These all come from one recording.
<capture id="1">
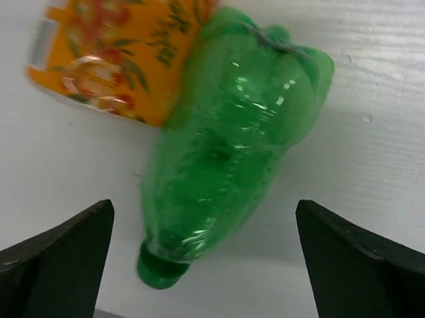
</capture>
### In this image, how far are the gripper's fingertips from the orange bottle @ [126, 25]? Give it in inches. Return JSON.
{"value_in": 3}

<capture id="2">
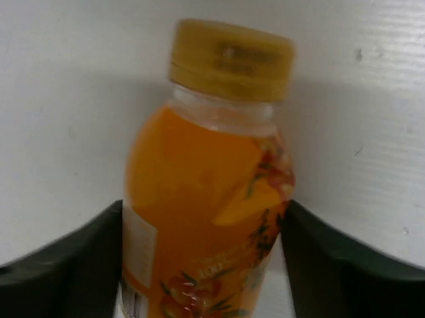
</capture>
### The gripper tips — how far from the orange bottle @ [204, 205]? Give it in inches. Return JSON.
{"value_in": 2}

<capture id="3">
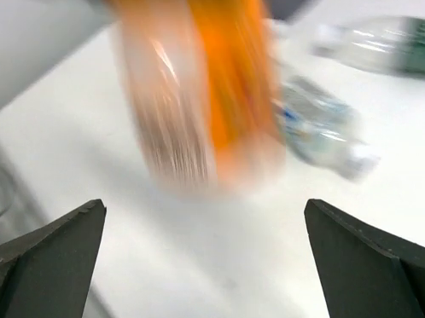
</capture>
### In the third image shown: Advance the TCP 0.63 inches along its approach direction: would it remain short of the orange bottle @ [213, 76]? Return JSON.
{"value": true}

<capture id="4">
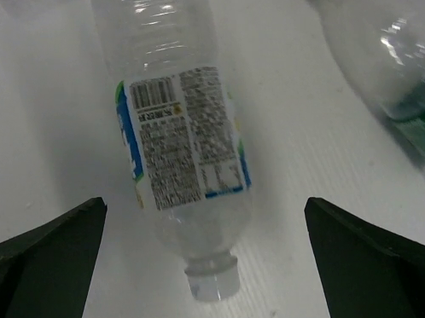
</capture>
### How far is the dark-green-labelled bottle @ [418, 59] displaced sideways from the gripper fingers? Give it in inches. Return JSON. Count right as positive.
{"right_in": 5}

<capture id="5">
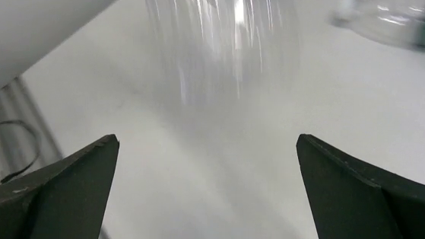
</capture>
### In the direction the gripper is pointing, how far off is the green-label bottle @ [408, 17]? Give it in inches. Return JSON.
{"value_in": 10}

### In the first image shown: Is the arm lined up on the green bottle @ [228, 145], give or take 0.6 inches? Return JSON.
{"value": false}

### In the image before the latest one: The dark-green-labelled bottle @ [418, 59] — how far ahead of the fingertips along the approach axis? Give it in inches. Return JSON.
{"value_in": 4}

